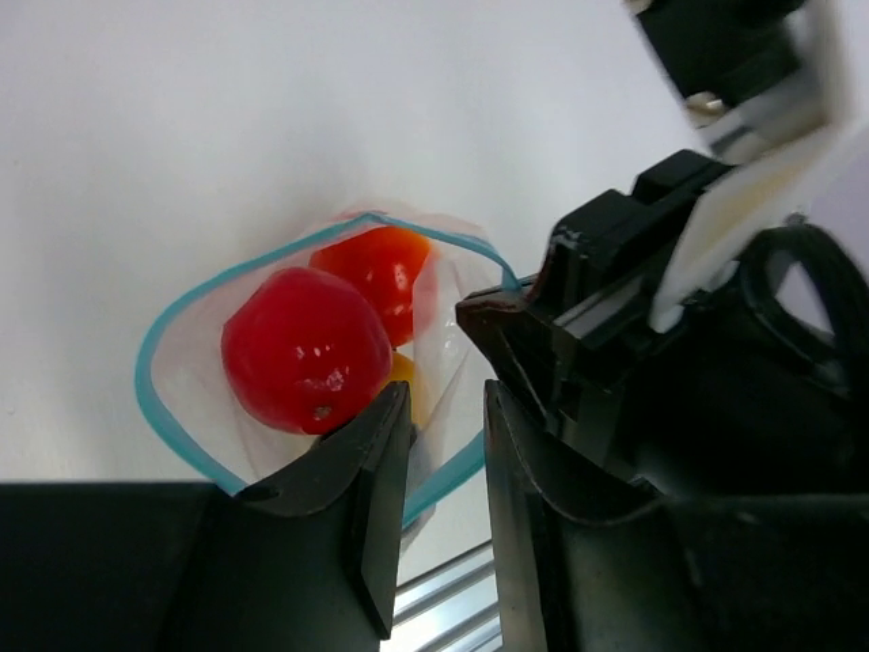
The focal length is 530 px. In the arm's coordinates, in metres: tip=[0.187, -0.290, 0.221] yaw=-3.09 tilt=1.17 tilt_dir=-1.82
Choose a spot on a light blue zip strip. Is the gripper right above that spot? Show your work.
Light blue zip strip: at (152, 408)
Where the gripper would land: (326, 409)
Offset right in the image ~ -0.056 m
Offset up in the image ~ 0.004 m
Image right, in the arm's axes = (cos(yaw), sin(yaw)) = (cos(-3.09), sin(-3.09)) = (-0.999, -0.052)
Image up, in the arm's axes = (-sin(yaw), cos(yaw)) = (0.052, -0.999)
Move = offset right * image right + offset up * image up = -0.056 * (-0.999, -0.052) + 0.004 * (0.052, -0.999) = (0.056, -0.001) m
New position = tip + move = (0.187, -0.290) + (0.056, -0.001) = (0.243, -0.291) m
Length of the move = sqrt(0.056**2 + (-0.001)**2) = 0.056 m
Lined up (within 0.02 m)? 0.056 >= 0.02, so no
